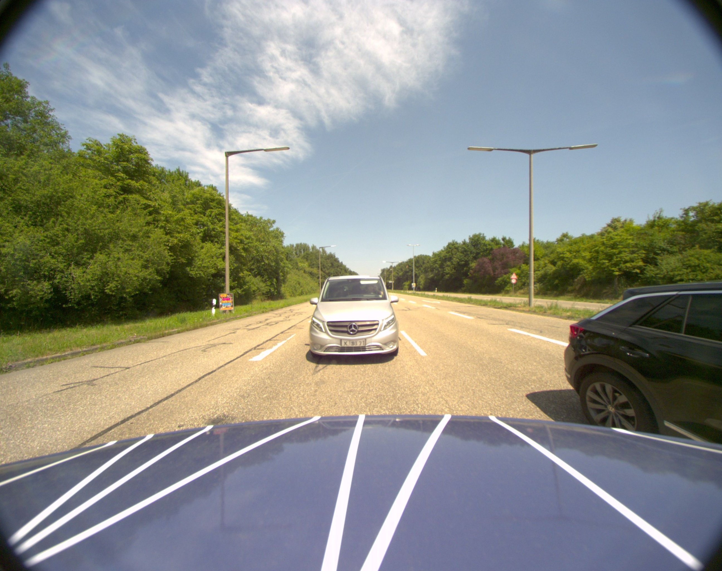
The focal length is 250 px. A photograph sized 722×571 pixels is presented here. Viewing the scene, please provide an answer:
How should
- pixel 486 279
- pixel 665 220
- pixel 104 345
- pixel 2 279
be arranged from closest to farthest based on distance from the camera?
pixel 104 345 < pixel 2 279 < pixel 665 220 < pixel 486 279

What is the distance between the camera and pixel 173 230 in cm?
1524

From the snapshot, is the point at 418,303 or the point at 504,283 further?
the point at 504,283

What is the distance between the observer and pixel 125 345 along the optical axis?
709 centimetres

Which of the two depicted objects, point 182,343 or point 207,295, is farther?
point 207,295

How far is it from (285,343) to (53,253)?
27.7 ft

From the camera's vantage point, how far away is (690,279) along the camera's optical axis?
62.3 ft

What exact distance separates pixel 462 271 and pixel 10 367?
66992mm

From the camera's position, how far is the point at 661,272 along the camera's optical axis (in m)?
20.9

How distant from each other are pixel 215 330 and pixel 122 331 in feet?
9.48

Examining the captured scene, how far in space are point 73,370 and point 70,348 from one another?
1.94 m

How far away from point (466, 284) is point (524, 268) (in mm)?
18060

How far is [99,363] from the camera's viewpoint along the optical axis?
5882mm

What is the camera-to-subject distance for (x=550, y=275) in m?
32.7

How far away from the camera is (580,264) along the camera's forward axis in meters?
28.2

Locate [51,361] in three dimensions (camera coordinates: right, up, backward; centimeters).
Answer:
(-701, -164, -572)

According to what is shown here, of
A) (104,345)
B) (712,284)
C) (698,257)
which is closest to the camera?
(104,345)

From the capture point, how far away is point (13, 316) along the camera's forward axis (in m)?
9.56

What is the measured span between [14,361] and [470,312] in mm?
16852

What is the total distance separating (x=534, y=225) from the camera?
541 inches

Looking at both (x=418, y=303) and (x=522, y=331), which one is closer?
(x=522, y=331)

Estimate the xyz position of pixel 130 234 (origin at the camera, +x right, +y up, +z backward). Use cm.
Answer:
(-1012, 235, -1108)

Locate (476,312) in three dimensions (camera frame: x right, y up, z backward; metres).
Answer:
(6.57, -1.41, -14.61)
